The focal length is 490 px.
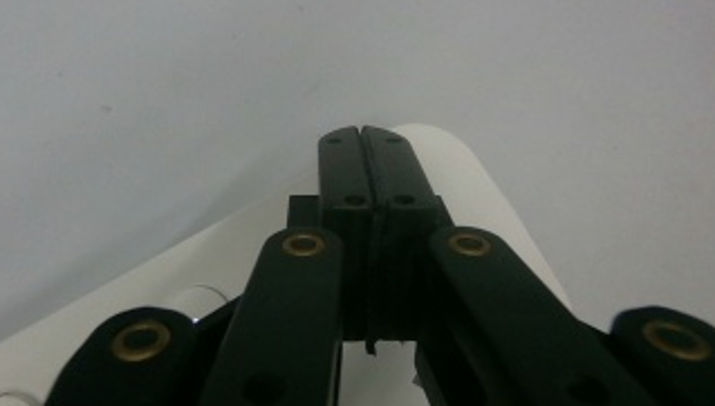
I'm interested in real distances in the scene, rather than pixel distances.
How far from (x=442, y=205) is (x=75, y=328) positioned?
0.081m

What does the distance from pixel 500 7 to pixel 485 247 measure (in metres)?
0.117

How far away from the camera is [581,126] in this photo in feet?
0.526

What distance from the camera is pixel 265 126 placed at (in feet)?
0.479

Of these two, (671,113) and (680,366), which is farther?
(671,113)

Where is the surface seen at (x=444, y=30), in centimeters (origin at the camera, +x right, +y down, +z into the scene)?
(2.8, -5.7, 16.1)

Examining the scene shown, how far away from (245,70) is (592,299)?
0.413 ft

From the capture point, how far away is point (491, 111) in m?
0.157

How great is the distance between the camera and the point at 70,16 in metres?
0.145

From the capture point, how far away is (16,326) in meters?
0.125

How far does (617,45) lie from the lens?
16.8cm

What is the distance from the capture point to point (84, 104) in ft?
0.459

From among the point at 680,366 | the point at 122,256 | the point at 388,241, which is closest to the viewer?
the point at 680,366

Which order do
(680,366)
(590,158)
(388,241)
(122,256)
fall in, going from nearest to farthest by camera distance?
(680,366) < (388,241) < (122,256) < (590,158)

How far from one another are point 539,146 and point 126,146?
12.7cm

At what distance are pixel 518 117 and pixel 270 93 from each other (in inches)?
3.12

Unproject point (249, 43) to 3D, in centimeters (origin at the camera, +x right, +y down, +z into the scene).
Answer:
(-3.4, -5.0, 15.1)

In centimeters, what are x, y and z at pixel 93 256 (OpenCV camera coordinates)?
(-7.4, 1.5, 13.1)

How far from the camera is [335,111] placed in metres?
0.150

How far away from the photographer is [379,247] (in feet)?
0.274

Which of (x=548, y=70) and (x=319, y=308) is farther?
(x=548, y=70)
